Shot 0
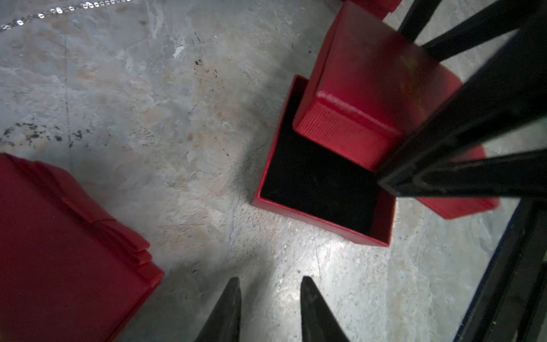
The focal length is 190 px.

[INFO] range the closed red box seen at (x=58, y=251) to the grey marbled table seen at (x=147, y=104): 9.2 cm
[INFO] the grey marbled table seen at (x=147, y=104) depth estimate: 13.2 cm
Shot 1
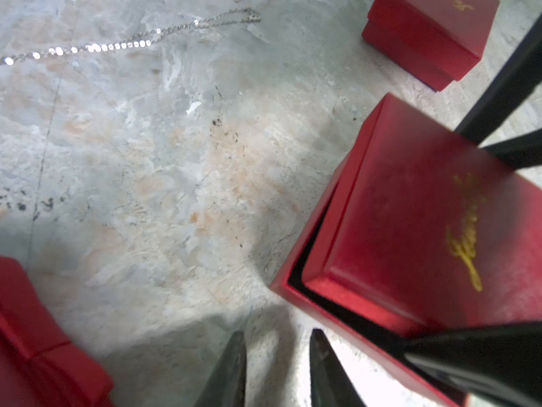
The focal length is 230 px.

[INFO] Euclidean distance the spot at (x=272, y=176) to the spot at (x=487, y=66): 24.6 cm
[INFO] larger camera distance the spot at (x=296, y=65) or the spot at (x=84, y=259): the spot at (x=296, y=65)
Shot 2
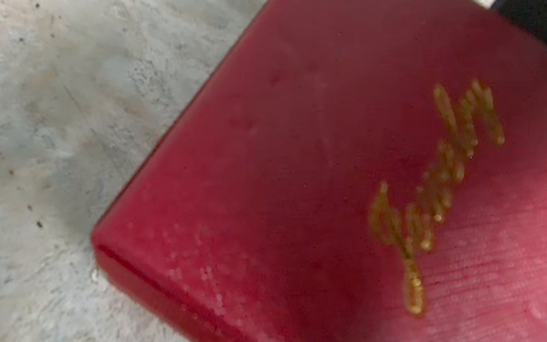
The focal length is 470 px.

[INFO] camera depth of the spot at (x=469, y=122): 10.5 cm
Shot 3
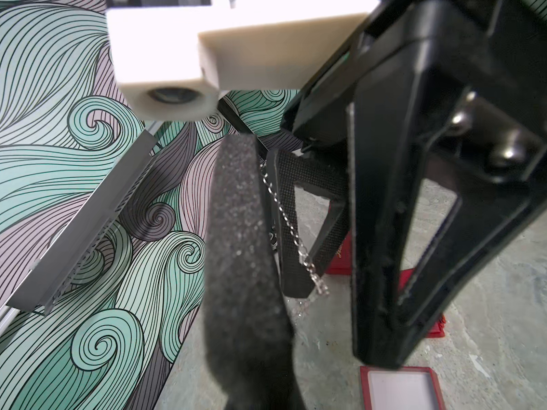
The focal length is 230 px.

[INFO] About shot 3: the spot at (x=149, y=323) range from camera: 61.1 cm
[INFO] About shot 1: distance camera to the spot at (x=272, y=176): 13.5 cm
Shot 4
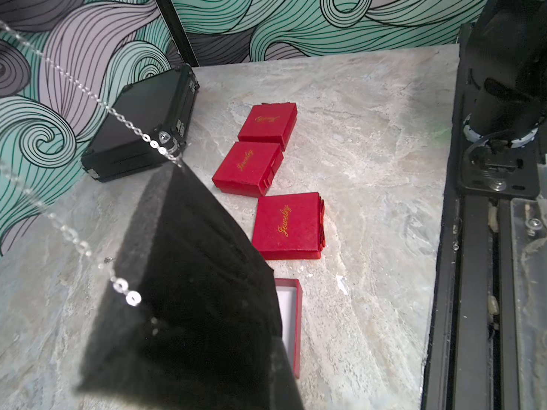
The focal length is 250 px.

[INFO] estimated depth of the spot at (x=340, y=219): 32.8 cm
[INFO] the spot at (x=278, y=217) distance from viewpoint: 32.7 cm
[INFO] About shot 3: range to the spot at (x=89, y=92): 54.9 cm
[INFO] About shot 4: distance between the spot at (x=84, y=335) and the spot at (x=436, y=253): 43.8 cm
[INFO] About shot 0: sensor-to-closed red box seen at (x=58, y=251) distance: 7.7 cm
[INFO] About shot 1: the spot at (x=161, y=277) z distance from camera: 10.8 cm
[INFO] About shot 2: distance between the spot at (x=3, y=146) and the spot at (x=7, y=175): 0.7 cm
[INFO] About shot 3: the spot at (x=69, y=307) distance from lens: 49.7 cm
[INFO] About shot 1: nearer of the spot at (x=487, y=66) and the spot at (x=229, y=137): the spot at (x=229, y=137)
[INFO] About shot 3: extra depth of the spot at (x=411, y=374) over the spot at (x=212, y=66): 21.9 cm
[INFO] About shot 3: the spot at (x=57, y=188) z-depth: 49.4 cm
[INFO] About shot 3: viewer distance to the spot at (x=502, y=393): 24.9 cm
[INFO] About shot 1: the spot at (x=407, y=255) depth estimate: 7.5 cm
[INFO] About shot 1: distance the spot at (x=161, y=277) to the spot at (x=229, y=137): 8.1 cm
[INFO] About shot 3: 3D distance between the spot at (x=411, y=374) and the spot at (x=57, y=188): 73.2 cm
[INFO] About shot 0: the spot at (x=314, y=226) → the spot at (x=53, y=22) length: 22.3 cm
